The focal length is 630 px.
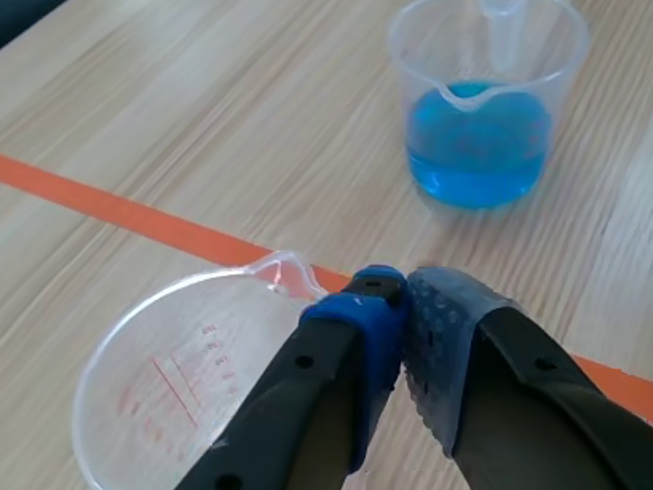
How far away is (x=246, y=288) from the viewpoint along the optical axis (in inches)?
8.73

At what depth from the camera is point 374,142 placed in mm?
399

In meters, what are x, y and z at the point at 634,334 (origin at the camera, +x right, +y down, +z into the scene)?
(0.144, 0.042, 0.287)

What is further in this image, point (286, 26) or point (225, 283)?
point (286, 26)

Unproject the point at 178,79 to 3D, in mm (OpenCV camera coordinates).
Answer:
(-107, -119, 471)

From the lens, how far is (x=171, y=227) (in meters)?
0.366

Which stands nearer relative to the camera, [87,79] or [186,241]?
[186,241]

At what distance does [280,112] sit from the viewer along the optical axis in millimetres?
430

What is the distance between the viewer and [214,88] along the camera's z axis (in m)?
0.457

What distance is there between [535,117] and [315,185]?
135 mm

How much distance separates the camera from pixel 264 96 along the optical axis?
44.4 centimetres

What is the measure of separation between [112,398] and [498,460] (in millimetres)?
153

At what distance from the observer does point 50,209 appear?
0.390m

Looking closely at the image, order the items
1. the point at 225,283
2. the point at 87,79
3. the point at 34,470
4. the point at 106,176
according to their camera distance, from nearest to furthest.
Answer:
the point at 225,283
the point at 34,470
the point at 106,176
the point at 87,79

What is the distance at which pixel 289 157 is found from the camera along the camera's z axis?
39.8 centimetres

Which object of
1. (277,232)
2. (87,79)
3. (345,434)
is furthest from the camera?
(87,79)

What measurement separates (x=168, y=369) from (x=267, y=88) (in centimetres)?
26.9

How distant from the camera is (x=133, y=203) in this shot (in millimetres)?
383

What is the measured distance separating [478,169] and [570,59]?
0.216 feet

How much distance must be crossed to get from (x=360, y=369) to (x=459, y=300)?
0.021m

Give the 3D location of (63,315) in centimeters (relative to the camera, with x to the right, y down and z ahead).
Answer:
(-13.9, 3.8, 33.4)

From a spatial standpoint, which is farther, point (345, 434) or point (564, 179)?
point (564, 179)

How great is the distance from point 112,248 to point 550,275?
24.0 cm
